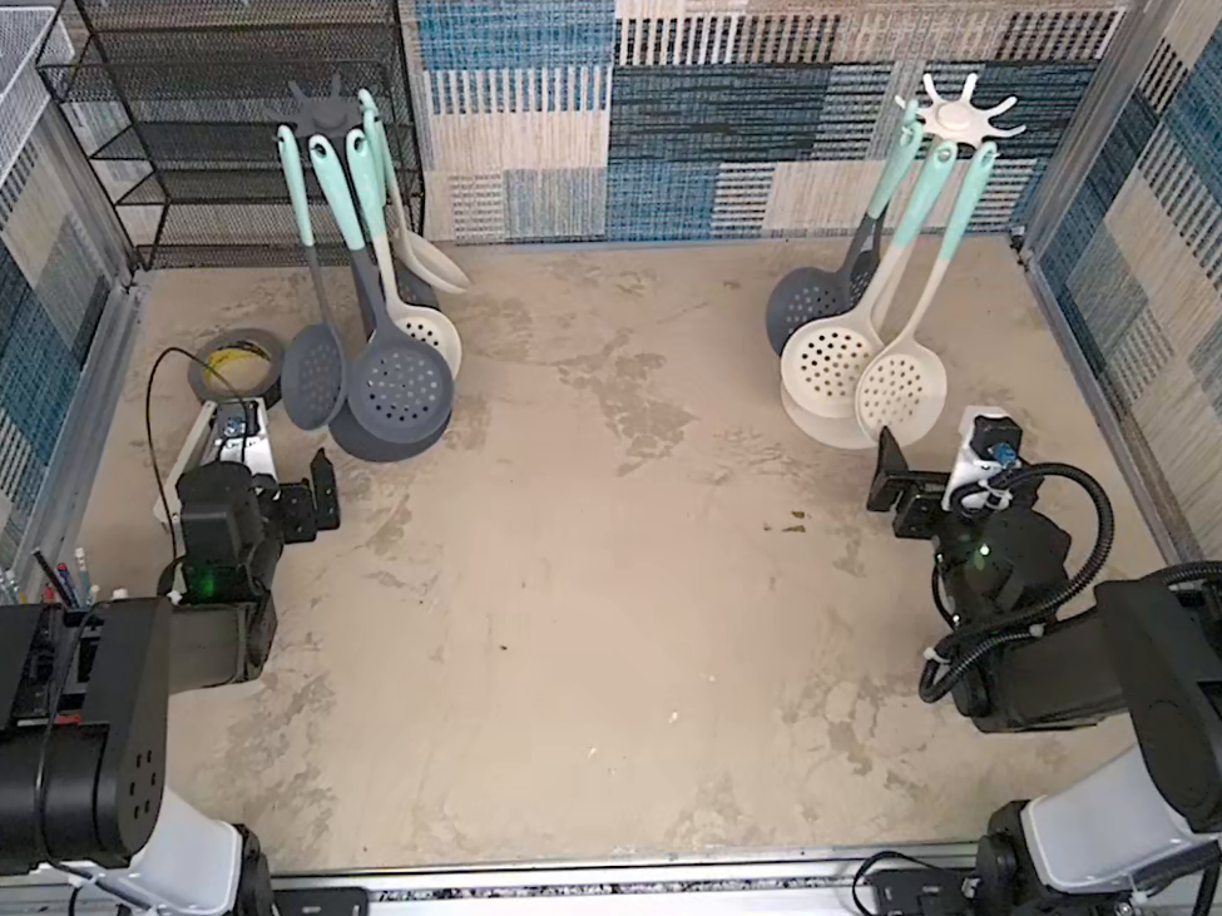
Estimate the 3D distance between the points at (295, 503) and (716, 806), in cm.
45.1
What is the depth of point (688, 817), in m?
0.807
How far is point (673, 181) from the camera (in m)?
1.200
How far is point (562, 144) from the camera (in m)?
1.152
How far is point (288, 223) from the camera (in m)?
0.793
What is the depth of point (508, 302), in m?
1.171
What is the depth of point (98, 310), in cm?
123.2
